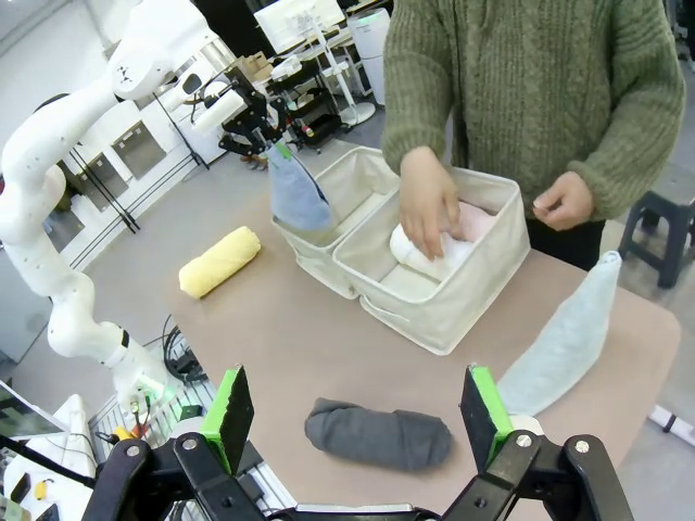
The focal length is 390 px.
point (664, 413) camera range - 103 cm
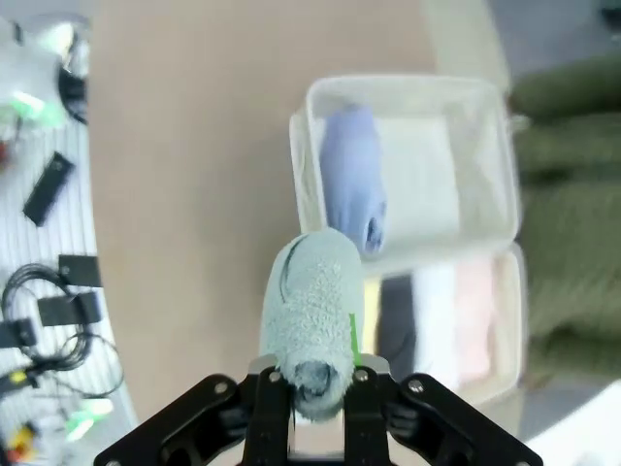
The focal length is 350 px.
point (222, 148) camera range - 49 cm
